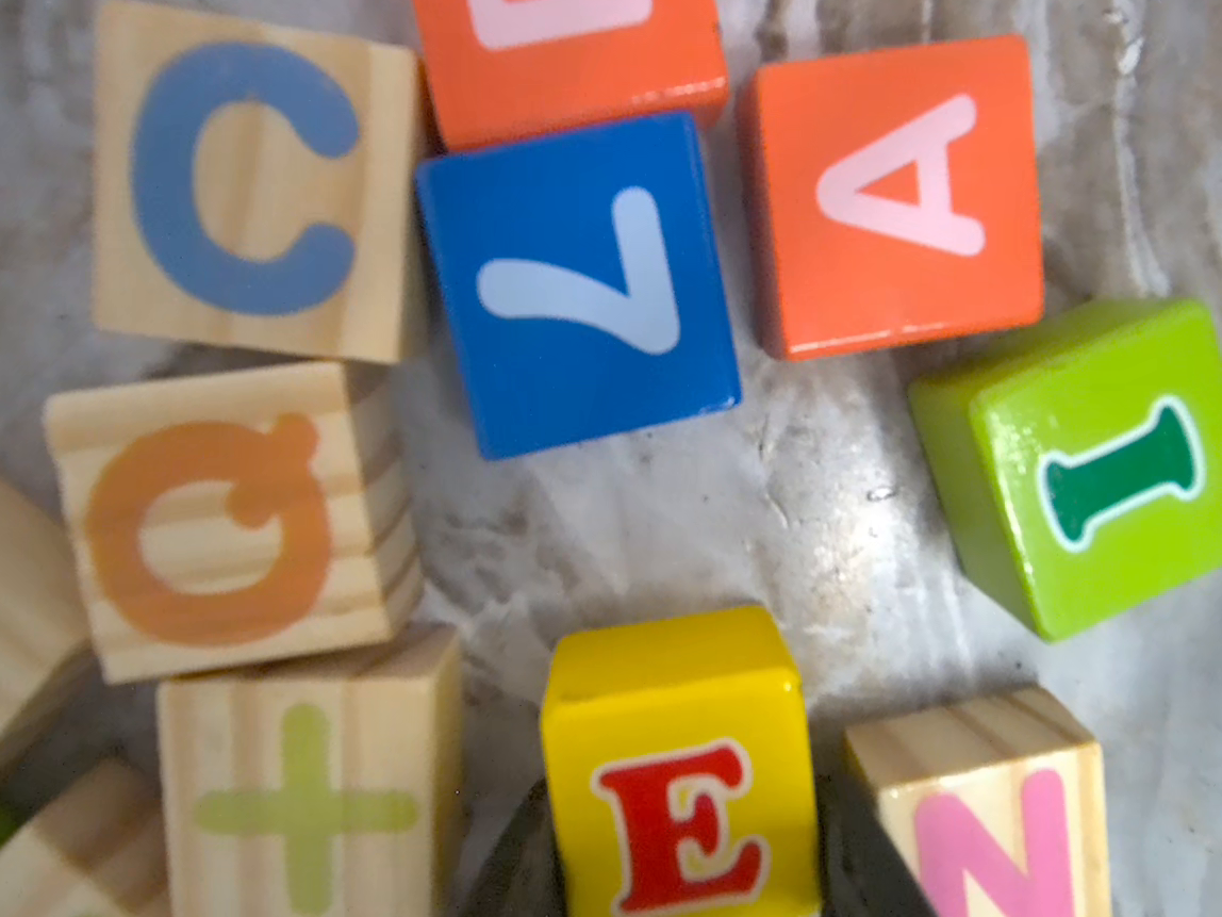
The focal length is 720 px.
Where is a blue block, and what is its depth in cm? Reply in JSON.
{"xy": [570, 233], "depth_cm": 7.4}
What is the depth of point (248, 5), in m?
0.082
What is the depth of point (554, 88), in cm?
7.2
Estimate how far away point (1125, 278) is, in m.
0.096
